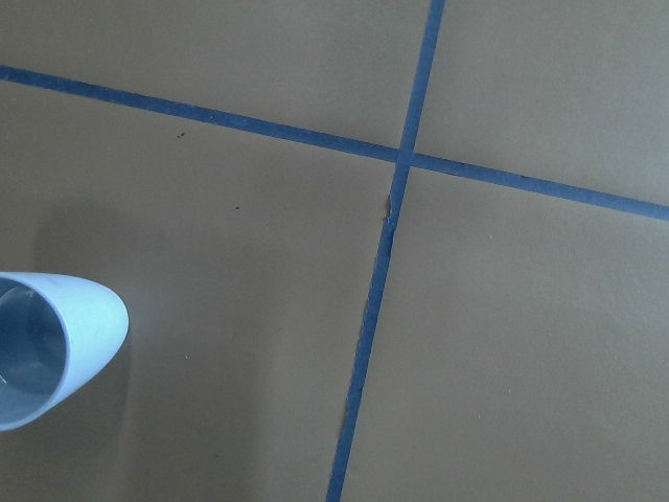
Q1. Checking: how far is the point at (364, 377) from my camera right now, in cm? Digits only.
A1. 34.9

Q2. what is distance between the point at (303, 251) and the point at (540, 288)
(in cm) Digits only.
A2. 17.5

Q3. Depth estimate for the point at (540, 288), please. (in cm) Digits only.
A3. 35.3

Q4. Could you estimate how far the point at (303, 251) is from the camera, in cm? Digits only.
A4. 34.7

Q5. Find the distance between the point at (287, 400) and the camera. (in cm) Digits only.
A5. 34.7

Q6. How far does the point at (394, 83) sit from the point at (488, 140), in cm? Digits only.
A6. 8.0

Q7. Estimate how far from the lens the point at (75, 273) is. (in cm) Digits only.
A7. 34.3

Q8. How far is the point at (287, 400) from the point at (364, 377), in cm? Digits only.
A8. 5.7

